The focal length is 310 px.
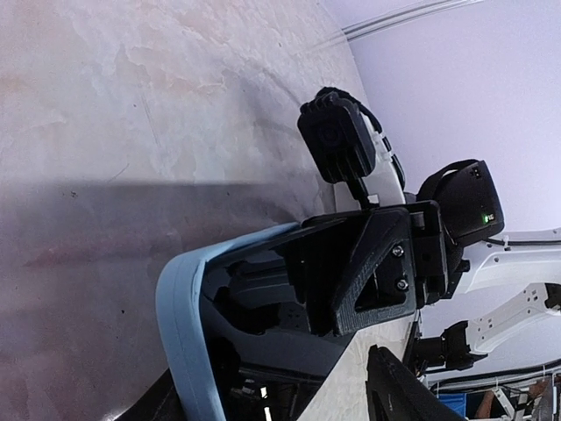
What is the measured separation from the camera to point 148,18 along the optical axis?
137 millimetres

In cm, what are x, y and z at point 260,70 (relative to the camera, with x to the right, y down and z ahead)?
(-1.7, -11.7, 24.0)

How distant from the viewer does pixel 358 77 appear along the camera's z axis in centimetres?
65.9

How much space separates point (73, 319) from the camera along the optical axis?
83 mm

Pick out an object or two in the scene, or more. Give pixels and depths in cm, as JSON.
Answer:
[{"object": "phone case", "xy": [180, 324], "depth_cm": 6.7}]

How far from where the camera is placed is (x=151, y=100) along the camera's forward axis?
0.134 metres

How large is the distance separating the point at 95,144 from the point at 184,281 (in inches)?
2.89

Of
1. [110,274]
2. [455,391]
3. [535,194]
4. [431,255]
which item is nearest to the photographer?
[110,274]

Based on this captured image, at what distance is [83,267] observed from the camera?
92 mm

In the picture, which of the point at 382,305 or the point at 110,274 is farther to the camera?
the point at 382,305

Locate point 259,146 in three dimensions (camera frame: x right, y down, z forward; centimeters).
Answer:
(-1.6, -4.4, 21.1)

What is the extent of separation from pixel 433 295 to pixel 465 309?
66.3cm

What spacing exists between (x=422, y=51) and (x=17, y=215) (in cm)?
85.7

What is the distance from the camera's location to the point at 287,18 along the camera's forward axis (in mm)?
330

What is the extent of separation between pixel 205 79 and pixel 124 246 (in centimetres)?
11.5

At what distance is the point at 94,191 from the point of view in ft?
0.332

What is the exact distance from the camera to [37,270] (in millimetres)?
76

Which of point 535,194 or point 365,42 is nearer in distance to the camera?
point 535,194
